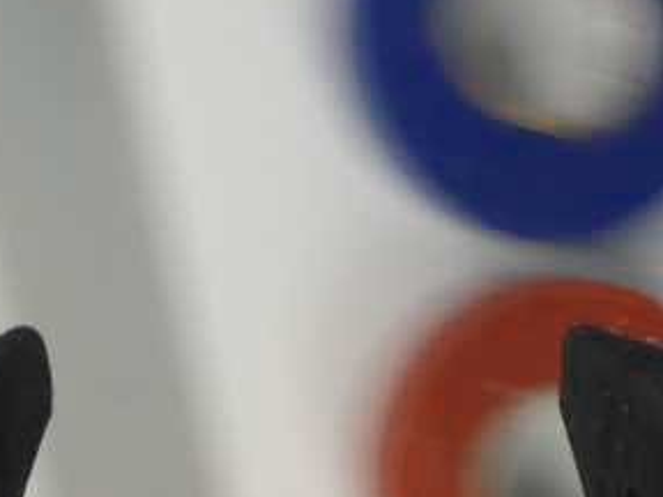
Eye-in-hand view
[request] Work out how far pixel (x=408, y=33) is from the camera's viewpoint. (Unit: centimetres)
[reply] 25.8 cm
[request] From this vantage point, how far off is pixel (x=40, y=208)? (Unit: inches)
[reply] 10.1 in
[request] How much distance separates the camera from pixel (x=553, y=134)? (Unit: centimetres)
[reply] 26.3 cm
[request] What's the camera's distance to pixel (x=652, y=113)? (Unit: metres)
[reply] 0.266 m
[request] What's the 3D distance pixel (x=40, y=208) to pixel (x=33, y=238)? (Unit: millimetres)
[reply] 8 mm
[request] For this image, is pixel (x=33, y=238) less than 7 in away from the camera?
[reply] no
